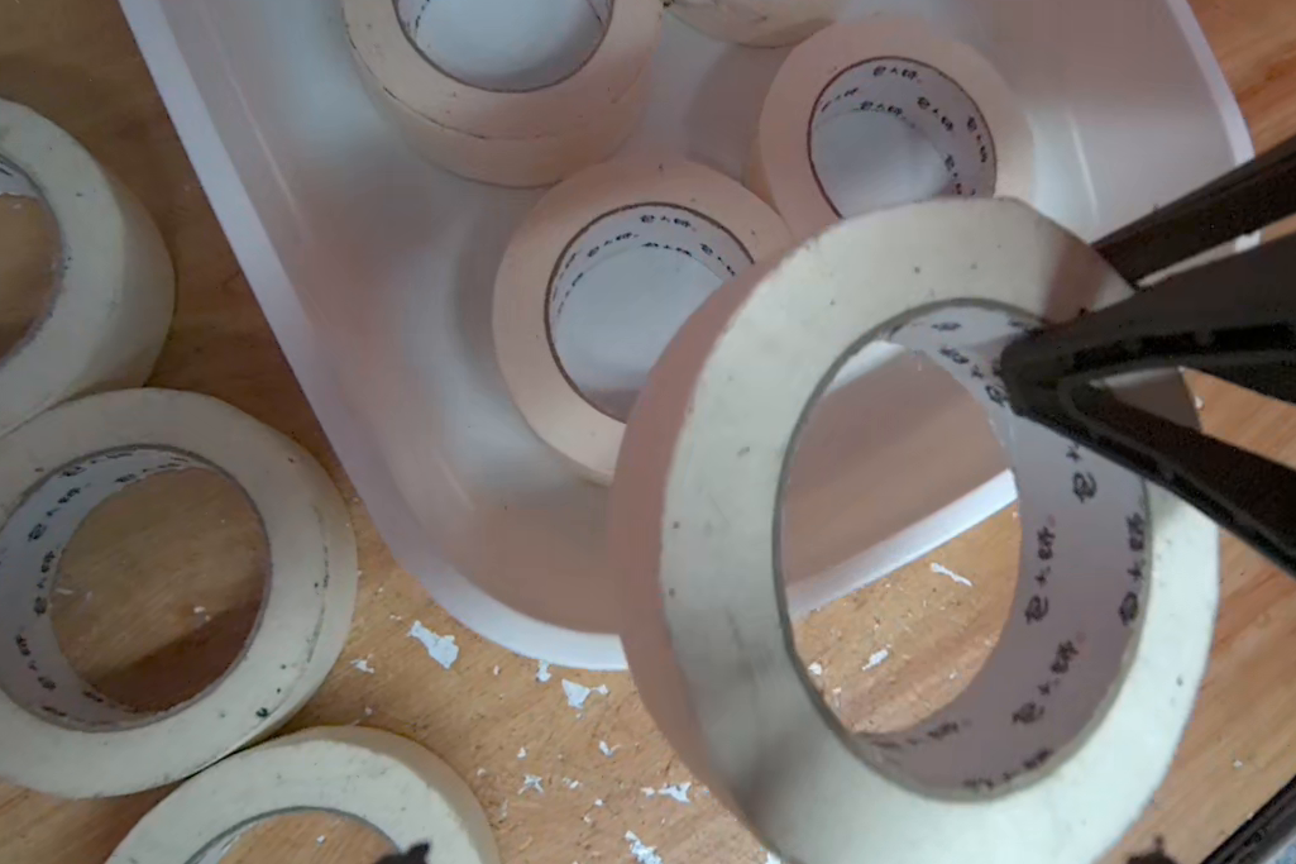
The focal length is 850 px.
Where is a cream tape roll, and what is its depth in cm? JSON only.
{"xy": [4, 686], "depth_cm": 21.8}
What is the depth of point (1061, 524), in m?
0.167
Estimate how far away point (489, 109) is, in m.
0.273
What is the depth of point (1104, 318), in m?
0.129
